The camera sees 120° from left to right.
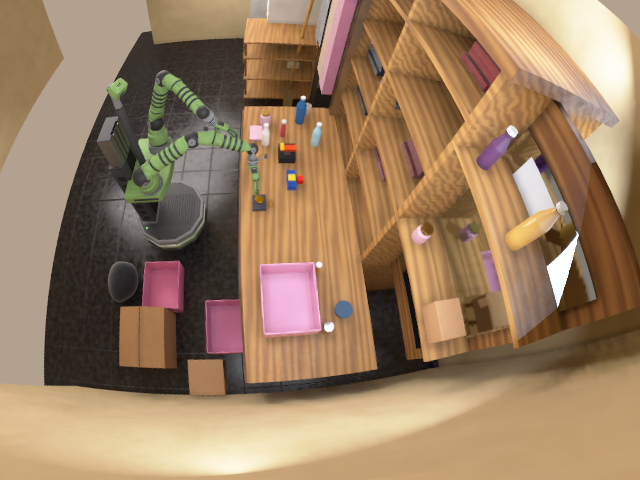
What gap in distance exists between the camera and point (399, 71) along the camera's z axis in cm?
134.5

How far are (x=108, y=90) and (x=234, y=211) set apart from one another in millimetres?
1733

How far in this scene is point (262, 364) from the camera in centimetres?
156.2

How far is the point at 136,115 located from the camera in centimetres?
312.9

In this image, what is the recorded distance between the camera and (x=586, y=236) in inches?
24.98

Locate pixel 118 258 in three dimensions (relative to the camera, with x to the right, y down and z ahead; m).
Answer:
(-1.883, 0.173, 2.436)

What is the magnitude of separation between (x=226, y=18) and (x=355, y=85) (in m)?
3.17

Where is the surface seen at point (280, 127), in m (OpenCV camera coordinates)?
(-0.306, -0.872, 2.257)

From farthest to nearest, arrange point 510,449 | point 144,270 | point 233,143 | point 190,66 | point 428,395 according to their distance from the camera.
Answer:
point 190,66 → point 144,270 → point 233,143 → point 428,395 → point 510,449

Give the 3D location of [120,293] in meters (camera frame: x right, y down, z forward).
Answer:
(-1.678, 0.450, 2.176)

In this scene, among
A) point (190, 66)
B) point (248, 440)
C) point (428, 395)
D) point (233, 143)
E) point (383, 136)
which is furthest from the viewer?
point (190, 66)

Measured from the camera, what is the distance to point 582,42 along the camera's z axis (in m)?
0.91

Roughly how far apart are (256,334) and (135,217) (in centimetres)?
191.7

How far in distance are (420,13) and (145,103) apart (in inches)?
139.75

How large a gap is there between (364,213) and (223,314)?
4.642ft

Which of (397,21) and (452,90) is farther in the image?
(397,21)

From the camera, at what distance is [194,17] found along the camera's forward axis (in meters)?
3.54

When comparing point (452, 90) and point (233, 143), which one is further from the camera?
point (233, 143)

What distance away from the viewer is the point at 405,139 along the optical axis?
1.60 meters

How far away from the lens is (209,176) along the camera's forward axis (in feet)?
9.66

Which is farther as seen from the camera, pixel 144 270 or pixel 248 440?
pixel 144 270

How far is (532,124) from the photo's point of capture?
797mm

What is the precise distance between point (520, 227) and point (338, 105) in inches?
76.44
